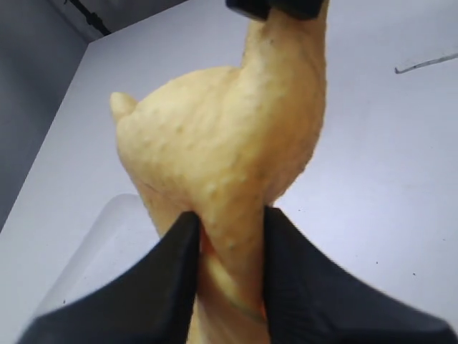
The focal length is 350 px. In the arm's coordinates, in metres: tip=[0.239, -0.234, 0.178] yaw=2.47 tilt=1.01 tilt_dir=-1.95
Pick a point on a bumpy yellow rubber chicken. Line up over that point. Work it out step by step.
Bumpy yellow rubber chicken: at (220, 140)
Going straight down, the gripper lands at: (232, 250)
Error right in the image ≈ 0.017 m, ignoring height (the point only appears left of the landing spot because of the viewpoint)
Error up in the image ≈ 0.011 m
Image right, in the arm's axes = (cos(yaw), sin(yaw)) = (cos(2.47), sin(2.47)) = (-0.783, 0.622)
Image up, in the arm's axes = (-sin(yaw), cos(yaw)) = (-0.622, -0.783)
Move = error right · image right + error up · image up = 0.017 · (-0.783, 0.622) + 0.011 · (-0.622, -0.783) = (-0.020, 0.002) m
Goal = tip + move = (0.239, -0.234) + (-0.020, 0.002) = (0.219, -0.232) m
Length of the move = √((-0.020)² + 0.002²) = 0.02010 m
Lined up before moving (within 0.02 m)? 0.02010 ≥ 0.02, so no
